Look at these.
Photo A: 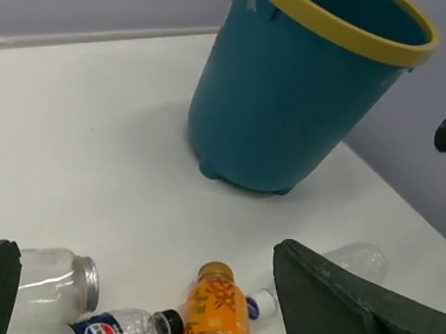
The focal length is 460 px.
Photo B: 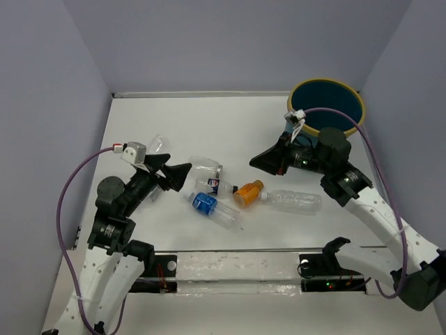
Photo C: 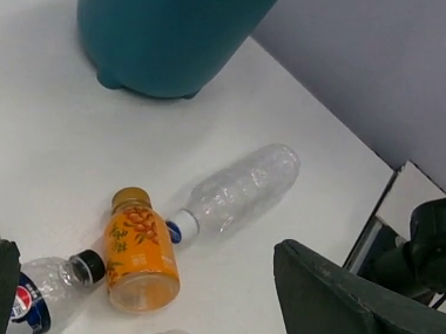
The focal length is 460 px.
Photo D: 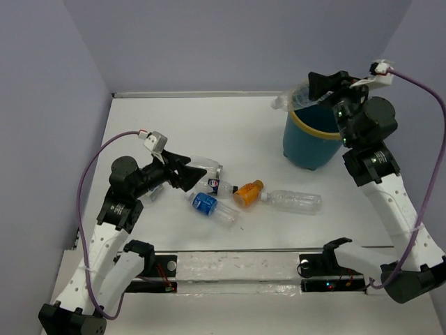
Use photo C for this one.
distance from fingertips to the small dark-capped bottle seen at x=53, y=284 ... 0.230 metres
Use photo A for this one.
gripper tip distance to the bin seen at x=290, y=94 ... 0.412 metres
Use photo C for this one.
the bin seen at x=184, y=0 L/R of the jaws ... right
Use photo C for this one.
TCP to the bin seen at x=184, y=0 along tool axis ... 0.354 metres
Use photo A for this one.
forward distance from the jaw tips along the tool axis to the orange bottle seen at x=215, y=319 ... 0.093 metres
